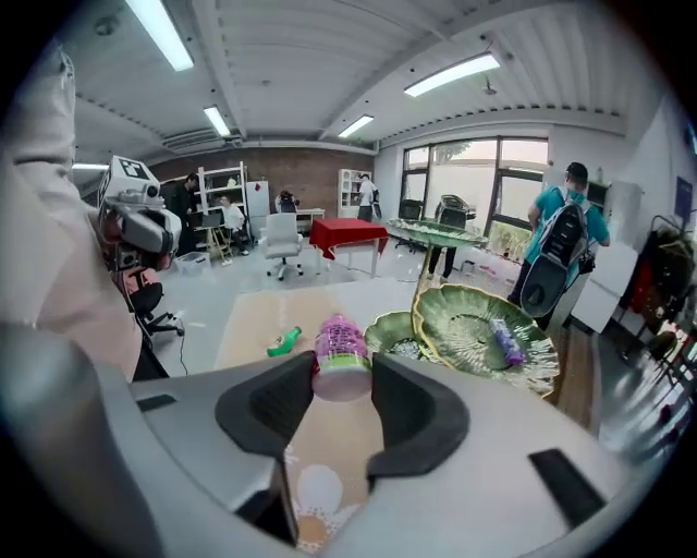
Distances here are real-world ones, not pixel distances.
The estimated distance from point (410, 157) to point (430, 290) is 17ft.
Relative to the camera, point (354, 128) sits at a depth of 9ft.
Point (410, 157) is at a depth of 13ft.
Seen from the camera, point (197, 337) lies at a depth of 4ft.
